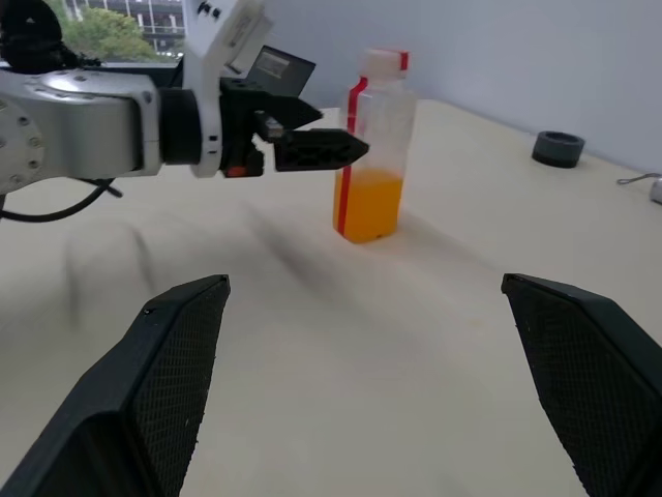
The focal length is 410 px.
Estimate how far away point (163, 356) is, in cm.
6.7
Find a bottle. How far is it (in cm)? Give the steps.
Position in the image: (375, 146)
Edges: (360, 242), (390, 51)
Span in the image = sqrt((390 - 360)^2 + (242 - 51)^2) = 193 px
Physical span: about 15.7 cm
Distance = focal length * physical span / span in the image = 410 * 15.7 / 193 = 33.4 cm
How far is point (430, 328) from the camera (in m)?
0.281
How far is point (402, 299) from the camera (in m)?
0.307
